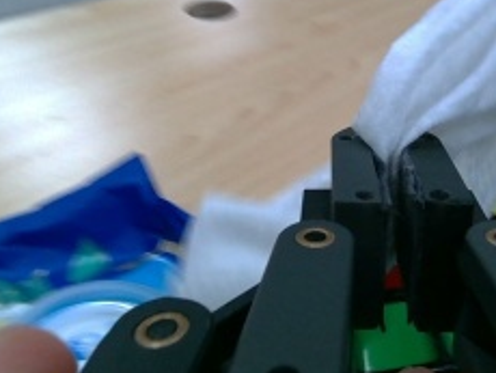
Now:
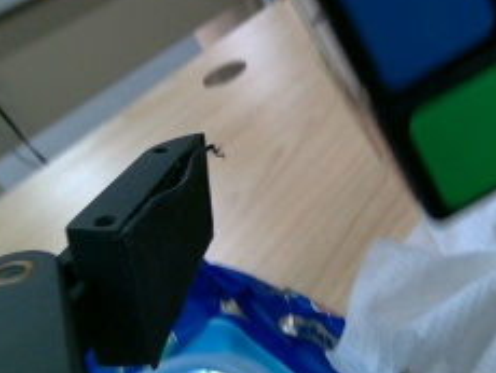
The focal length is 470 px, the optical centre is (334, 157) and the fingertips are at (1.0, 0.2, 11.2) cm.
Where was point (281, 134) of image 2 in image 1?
[254, 95]
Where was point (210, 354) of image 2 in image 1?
[142, 288]
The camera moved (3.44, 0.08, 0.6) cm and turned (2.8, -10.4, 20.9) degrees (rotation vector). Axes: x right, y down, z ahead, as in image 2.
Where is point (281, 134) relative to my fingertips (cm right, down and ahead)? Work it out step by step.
Same point in image 1: (254, 95)
Lens distortion: small
With the camera's turn undone = (254, 95) rotated by (-2.8, 10.4, -20.9) degrees = (326, 135)
Disparity in x = 326 - 281 = 45 px
Pixels from centre = 326 - 334 = -8 px
Depth = (focal length * move right - pixels from centre * move ahead) / disparity = (470 * 3.44 - (-8) * 0.6) / 45 = (1616.8 - (-4.8)) / 45 = 1621.6 / 45 = 36.0 cm
Right of the camera = (x - centre x) * depth / focal length = (281 - 334) * 36.0 / 470 = -4.1 cm
Down from the camera = (y - centre y) * depth / focal length = (134 - 157) * 36.0 / 470 = -1.8 cm
From the fingertips = (right, down, depth) - fingertips = (-4.1, -1.8, 36.0) - (1.0, 0.2, 11.2) = (-5.1, -2.0, 24.8) cm
Between the fingers? no
